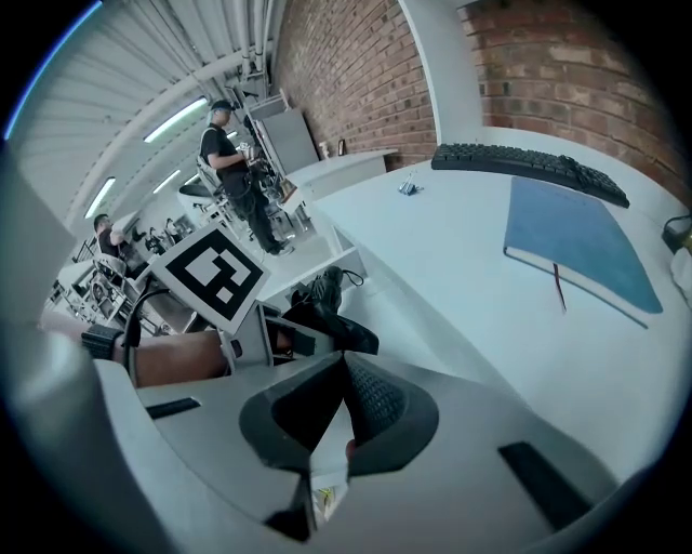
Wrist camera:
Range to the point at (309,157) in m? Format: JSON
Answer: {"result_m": 1.849}
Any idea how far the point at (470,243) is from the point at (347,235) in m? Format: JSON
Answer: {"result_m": 0.124}
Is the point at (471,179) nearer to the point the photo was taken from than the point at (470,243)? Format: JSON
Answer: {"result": false}
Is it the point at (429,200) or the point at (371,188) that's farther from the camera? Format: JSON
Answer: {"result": "point at (371,188)"}
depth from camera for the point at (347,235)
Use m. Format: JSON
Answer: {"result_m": 0.185}
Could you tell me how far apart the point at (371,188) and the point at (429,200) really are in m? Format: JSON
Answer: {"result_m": 0.121}
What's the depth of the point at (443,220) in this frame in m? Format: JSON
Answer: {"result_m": 0.140}
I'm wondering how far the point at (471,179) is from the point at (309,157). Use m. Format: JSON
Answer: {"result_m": 2.246}
